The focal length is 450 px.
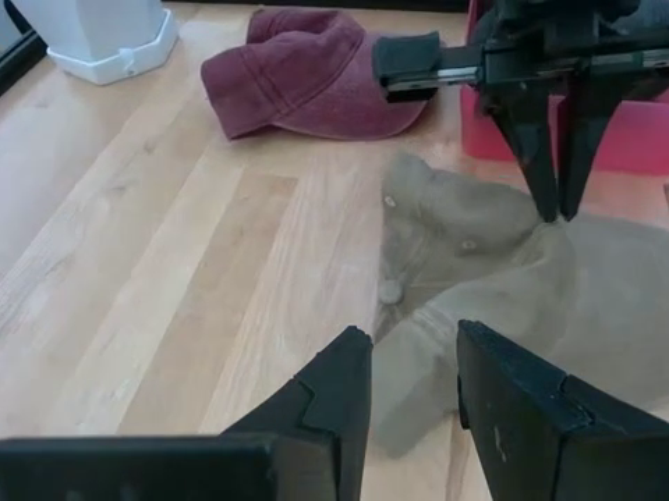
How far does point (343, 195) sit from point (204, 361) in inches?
6.31

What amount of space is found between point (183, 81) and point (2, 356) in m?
0.311

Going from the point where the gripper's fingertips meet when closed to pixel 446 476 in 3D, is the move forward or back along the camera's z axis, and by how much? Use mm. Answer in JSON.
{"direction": "forward", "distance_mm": 120}

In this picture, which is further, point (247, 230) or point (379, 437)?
point (247, 230)

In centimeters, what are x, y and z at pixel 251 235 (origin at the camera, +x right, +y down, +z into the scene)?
(-6.2, -1.1, 34.5)

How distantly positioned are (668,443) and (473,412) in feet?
0.182

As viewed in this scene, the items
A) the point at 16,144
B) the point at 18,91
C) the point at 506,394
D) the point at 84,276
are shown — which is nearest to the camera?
the point at 506,394

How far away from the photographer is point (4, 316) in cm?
32.6

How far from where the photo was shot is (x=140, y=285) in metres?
0.329

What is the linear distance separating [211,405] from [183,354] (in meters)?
0.041

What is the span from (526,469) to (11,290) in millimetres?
377

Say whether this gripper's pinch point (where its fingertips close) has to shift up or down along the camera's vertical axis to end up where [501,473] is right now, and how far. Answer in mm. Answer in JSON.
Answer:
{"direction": "down", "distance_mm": 20}

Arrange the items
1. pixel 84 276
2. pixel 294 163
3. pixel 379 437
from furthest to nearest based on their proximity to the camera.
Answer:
pixel 294 163 → pixel 84 276 → pixel 379 437

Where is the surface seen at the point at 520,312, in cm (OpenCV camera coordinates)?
(9.6, 3.2, 22.6)

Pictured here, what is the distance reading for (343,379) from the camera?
0.245 ft

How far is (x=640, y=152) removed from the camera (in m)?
0.317

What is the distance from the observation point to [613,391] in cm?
22.9

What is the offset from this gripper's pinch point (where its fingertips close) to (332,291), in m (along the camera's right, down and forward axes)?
(-0.019, 0.007, 0.198)

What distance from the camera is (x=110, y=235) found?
1.189 feet

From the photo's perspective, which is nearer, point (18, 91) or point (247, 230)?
point (247, 230)

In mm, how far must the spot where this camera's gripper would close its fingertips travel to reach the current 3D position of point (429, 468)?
158

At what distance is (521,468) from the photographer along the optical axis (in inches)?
2.75

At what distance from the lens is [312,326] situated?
11.48 inches

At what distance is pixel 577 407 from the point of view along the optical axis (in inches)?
2.41

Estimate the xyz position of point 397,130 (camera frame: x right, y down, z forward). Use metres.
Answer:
(0.056, -0.105, 0.390)

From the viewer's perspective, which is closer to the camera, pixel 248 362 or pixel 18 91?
pixel 248 362

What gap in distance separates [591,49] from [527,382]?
0.600 feet
